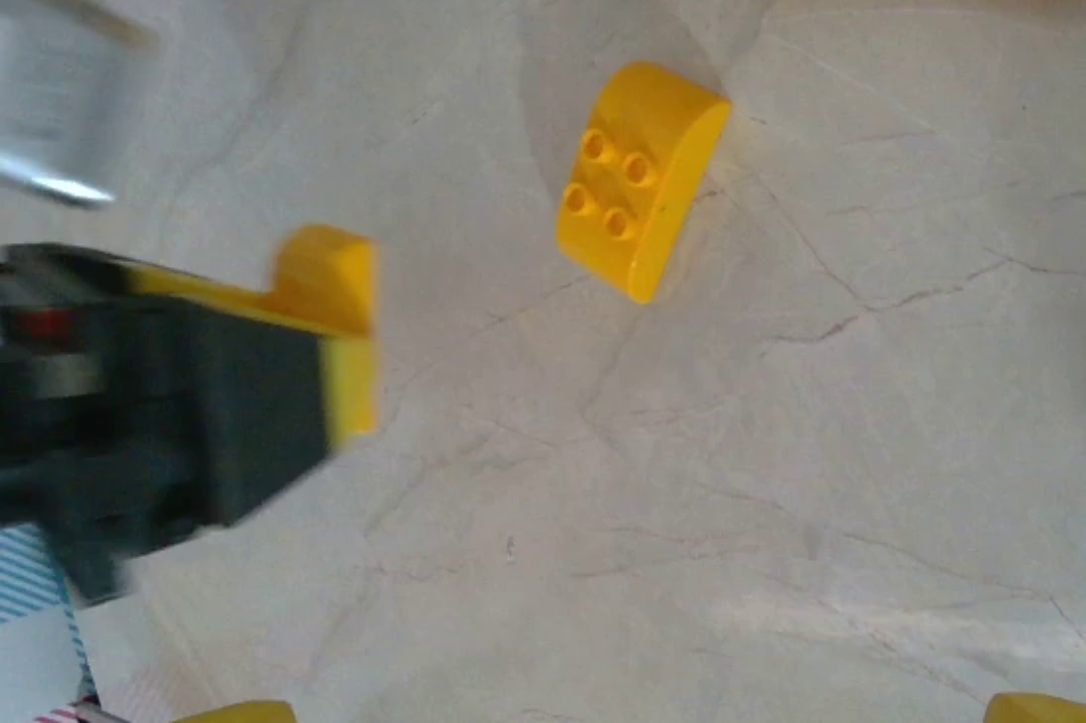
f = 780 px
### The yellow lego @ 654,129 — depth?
Approximately 21.1cm.

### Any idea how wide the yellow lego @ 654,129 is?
Approximately 3.4cm.

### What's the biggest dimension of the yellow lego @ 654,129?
Approximately 5.9cm.

